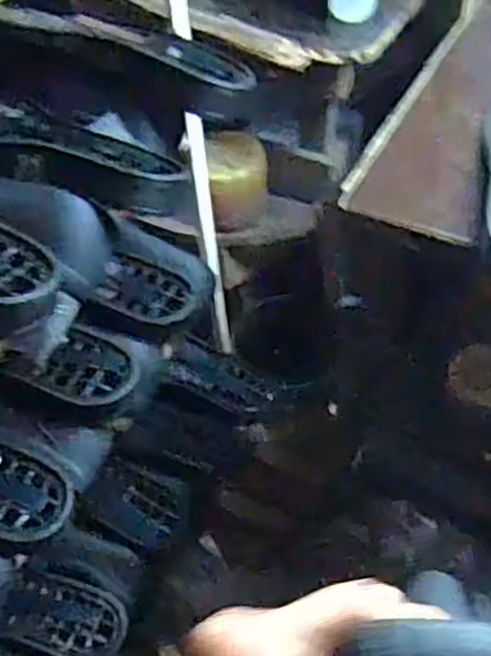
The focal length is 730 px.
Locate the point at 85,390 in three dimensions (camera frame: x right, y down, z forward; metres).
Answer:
(-0.145, 0.058, 0.670)

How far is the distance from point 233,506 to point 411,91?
0.590 m

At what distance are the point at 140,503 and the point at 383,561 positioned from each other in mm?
369

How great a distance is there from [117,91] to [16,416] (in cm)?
33.3

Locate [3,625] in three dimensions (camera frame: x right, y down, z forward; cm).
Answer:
(-25.6, 31.4, 75.3)

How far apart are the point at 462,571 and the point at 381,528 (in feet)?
0.412

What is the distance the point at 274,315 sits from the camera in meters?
1.088

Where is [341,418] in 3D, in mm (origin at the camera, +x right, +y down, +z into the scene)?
(137, 130, 1025)

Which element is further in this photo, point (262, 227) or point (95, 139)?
point (262, 227)

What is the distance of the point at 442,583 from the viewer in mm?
966

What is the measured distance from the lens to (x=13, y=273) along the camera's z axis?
0.502 m

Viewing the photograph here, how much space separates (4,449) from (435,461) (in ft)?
1.923

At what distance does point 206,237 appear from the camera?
83.9 cm

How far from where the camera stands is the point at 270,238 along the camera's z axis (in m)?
1.058

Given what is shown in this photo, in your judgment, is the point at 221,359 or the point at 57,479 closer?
the point at 57,479

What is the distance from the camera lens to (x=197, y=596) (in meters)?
0.950

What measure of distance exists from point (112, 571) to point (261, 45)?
0.589m

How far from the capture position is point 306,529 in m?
1.023

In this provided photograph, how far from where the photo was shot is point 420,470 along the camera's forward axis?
990mm

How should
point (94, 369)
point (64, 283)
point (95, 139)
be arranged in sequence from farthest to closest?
point (94, 369)
point (95, 139)
point (64, 283)

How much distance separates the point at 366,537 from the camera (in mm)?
1006

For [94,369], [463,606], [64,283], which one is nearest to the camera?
[64,283]
